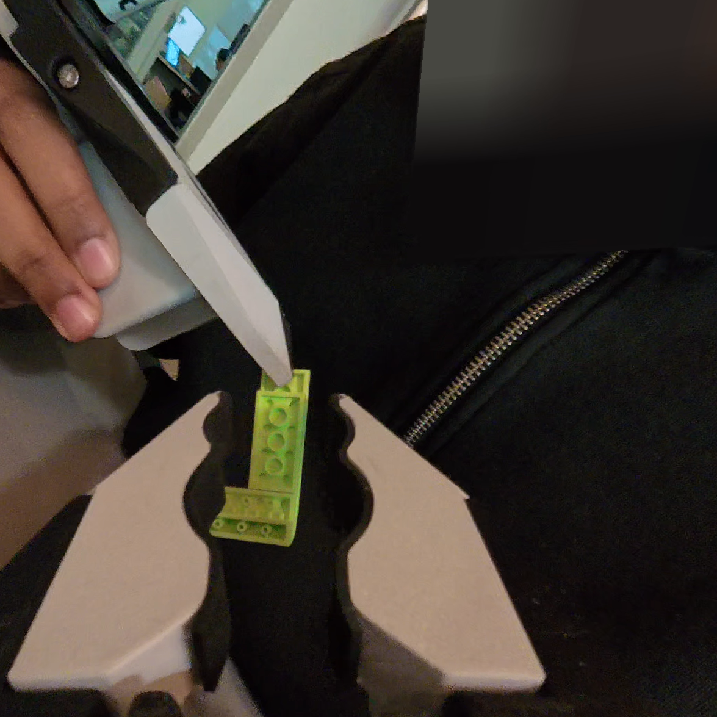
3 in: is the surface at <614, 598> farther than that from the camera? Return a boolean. true
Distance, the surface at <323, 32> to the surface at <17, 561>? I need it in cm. 333.1 cm
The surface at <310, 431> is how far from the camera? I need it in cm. 21.7 cm
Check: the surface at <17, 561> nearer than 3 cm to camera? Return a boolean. false
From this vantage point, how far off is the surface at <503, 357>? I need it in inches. 7.5 in
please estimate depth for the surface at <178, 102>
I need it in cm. 434.1 cm
